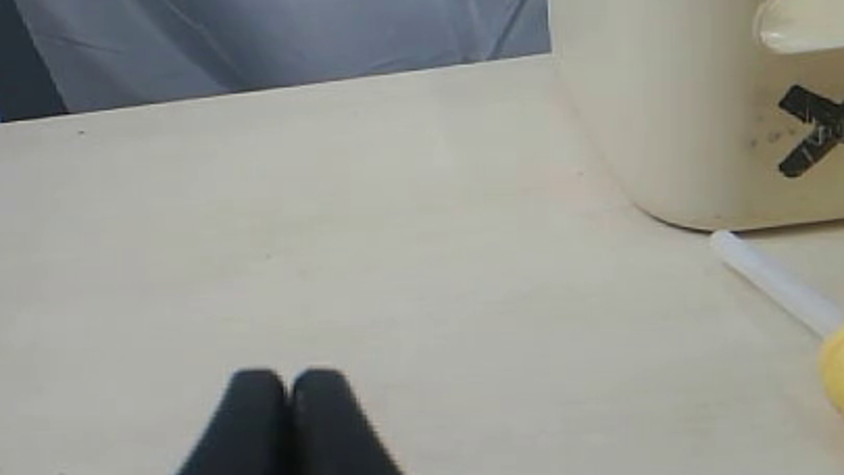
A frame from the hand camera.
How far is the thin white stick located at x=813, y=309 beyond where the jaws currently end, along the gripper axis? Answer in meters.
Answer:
~0.264 m
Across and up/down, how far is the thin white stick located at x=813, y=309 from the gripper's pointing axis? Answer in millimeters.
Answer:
209 mm to the right, then 125 mm down
